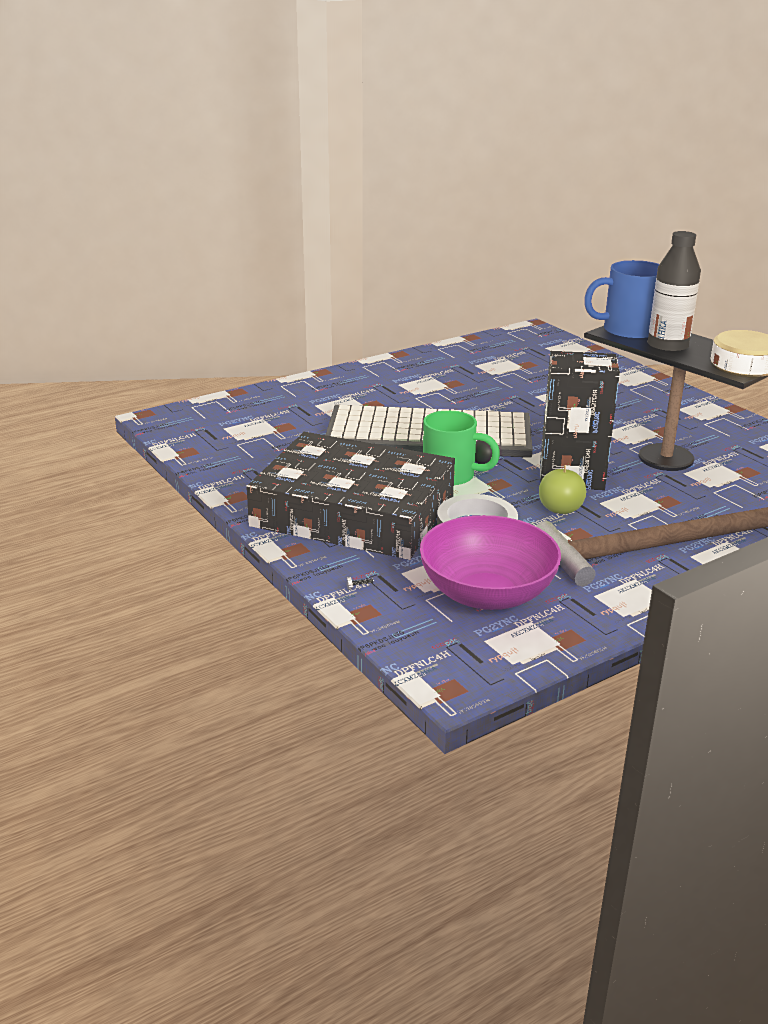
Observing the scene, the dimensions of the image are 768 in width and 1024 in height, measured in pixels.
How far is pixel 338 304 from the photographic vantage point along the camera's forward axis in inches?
102.28

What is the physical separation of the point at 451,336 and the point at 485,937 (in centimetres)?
235.8

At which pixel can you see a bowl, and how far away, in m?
[490, 560], 1.265 m

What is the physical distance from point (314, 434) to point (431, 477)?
7.79 inches

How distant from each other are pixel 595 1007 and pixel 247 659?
1459 millimetres

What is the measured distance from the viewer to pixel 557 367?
1.366 m

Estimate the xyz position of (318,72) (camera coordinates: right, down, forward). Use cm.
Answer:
(-14.5, -97.3, 235.7)

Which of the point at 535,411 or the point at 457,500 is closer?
the point at 457,500

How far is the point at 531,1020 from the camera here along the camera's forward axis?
1544mm

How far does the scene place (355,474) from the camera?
4.424 feet

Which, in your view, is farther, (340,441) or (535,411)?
(535,411)

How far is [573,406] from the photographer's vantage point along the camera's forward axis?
54.61 inches

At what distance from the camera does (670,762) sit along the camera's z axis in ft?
2.543

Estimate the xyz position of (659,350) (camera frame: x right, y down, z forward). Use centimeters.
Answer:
(37.0, -21.7, 142.9)

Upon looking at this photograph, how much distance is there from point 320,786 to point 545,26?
2400 mm

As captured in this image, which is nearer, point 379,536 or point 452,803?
point 379,536

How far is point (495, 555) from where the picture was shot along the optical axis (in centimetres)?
126.7

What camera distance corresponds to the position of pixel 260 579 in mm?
2551

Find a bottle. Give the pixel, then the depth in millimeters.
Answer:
(675, 295), 1391 millimeters
